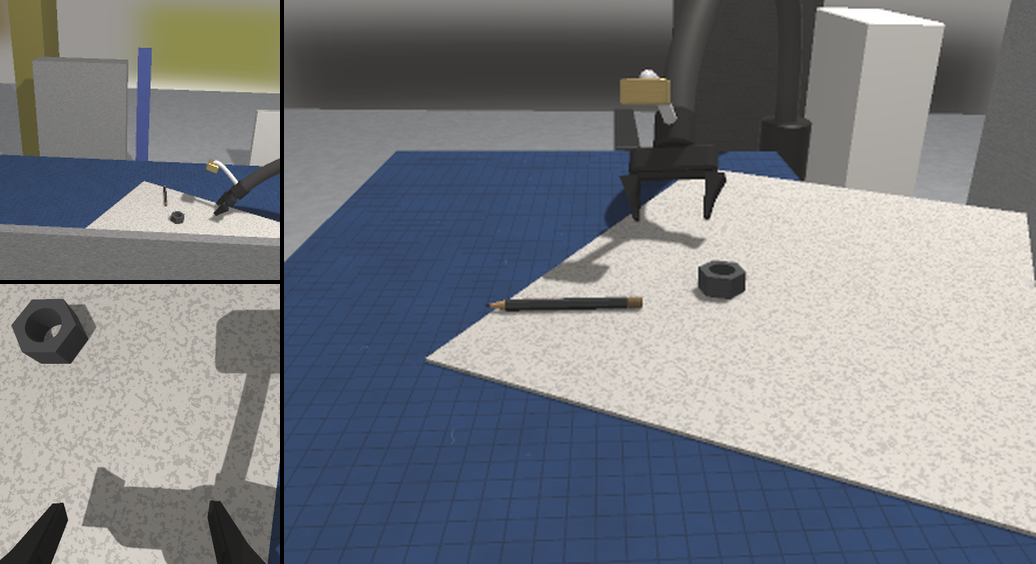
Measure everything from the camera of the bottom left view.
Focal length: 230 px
Prompt: Say the move that gets the fingers lined up with the nut at x=39, y=326.
(a) 2.9 in to the left, 3.0 in down
(b) 2.9 in to the left, 3.0 in up
(c) 2.9 in to the right, 3.0 in up
(d) 2.9 in to the right, 3.0 in down
Response: b

Prompt: In the direction the gripper is pointing, how far off is the nut at x=39, y=326?
(a) 2.4 in
(b) 3.6 in
(c) 5.5 in
(d) 1.6 in
Response: b

